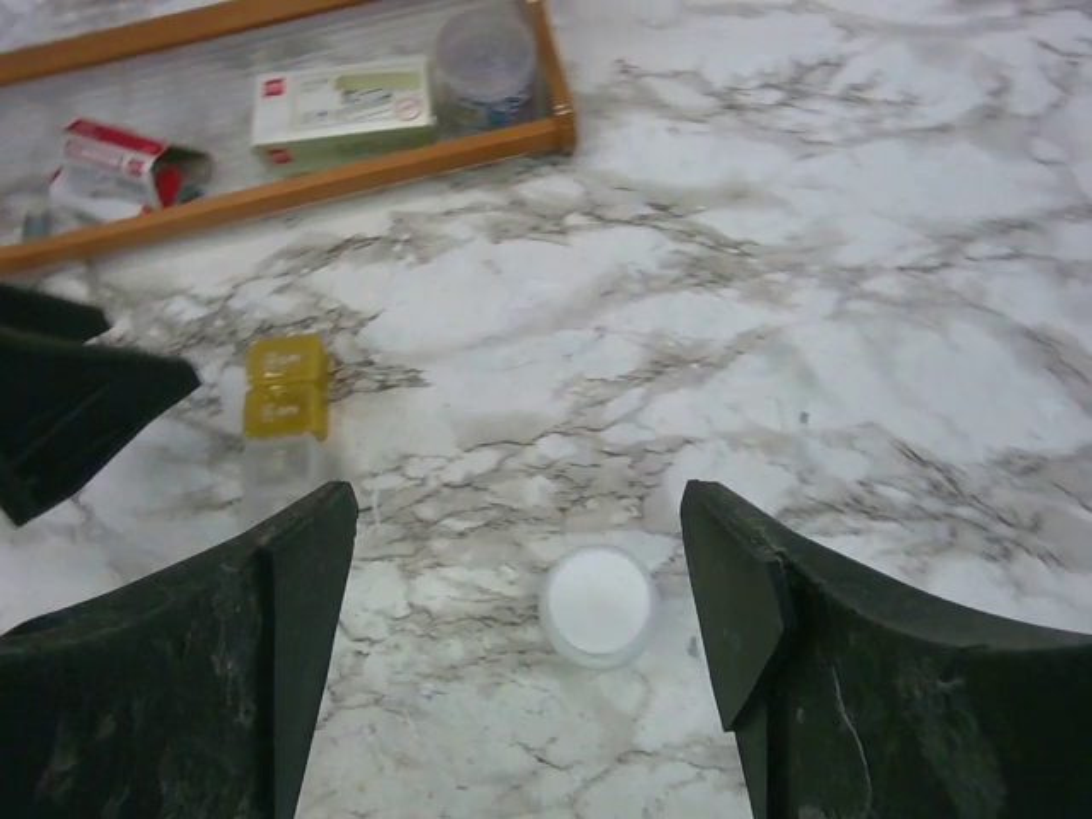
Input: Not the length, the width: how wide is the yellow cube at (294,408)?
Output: 1.1in
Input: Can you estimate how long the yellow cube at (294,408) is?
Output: 1.7in
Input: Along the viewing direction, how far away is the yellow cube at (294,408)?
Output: 14.1in
